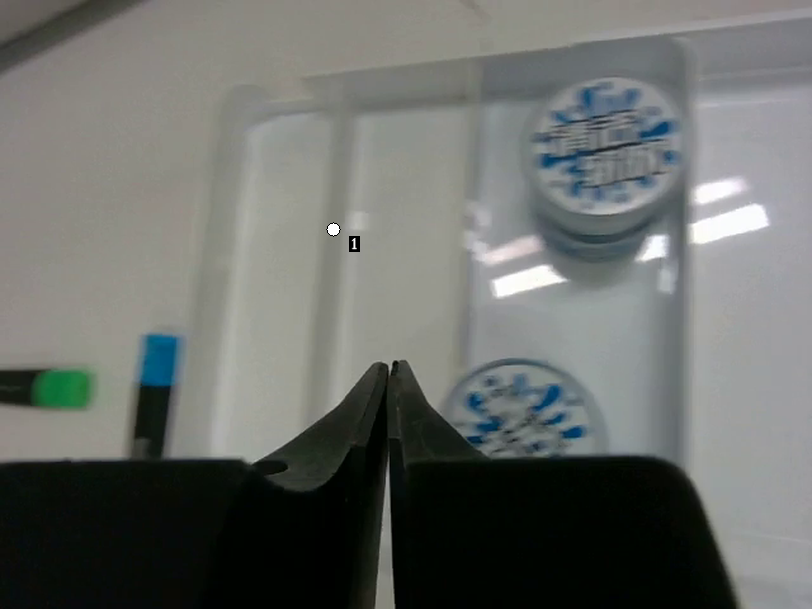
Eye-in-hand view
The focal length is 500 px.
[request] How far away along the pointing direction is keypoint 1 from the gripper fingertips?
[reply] 6.0 inches
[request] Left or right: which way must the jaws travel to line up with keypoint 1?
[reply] Left
